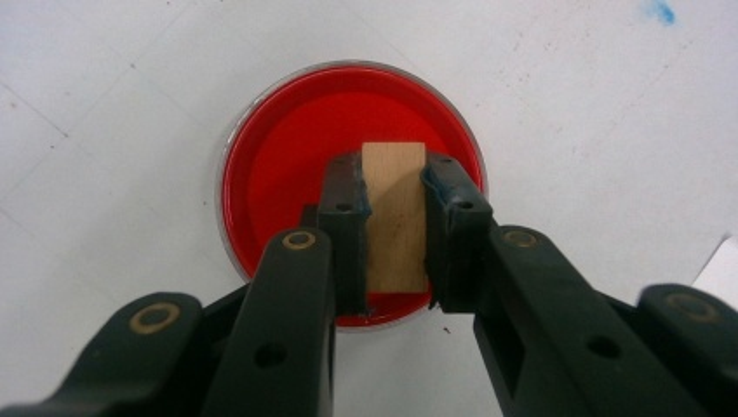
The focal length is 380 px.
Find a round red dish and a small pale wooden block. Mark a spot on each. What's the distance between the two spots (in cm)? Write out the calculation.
Round red dish: at (345, 105), depth ≈ 11.0 cm
Small pale wooden block: at (392, 160), depth ≈ 9.5 cm
Difference in the image plane ≈ 2.2 cm
Depth difference = 11.0 - 9.5 = 1.5 cm
Distance = sqrt(difference in the image plane^2 + depth difference^2) = sqrt(2.2^2 + 1.5^2) = 2.7 cm
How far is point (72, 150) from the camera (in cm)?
11.7
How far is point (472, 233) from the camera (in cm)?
8.0
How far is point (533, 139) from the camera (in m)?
0.127
